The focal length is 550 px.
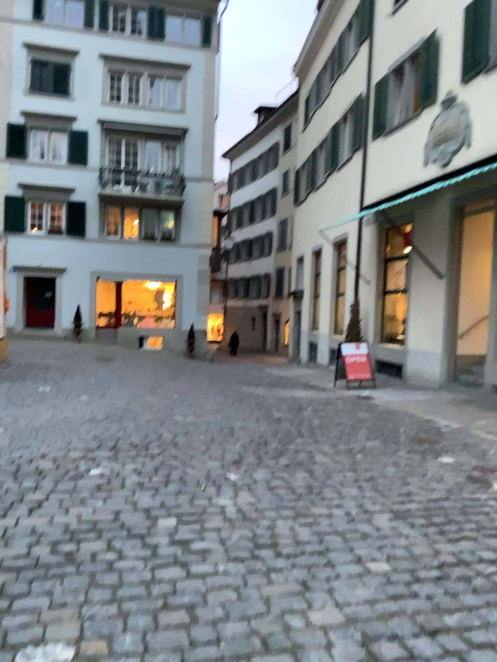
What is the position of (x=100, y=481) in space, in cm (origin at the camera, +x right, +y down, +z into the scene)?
(-112, 121, 420)

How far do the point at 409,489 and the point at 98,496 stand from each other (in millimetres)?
2481

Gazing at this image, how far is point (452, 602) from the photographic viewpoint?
263 cm

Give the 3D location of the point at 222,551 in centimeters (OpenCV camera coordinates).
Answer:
(-14, 128, 308)

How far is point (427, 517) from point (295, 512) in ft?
3.04

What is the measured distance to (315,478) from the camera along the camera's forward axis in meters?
4.72

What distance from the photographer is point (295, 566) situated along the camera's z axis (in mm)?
2928

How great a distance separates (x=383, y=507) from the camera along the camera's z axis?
4.04 m

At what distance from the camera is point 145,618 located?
2.35 metres

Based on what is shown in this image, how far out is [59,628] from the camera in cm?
223

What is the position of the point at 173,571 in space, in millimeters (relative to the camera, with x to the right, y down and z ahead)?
(-377, 1261, 2787)

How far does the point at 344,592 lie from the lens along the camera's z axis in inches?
105

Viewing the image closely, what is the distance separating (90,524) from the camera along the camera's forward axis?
3.33 meters

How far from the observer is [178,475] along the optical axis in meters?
4.48
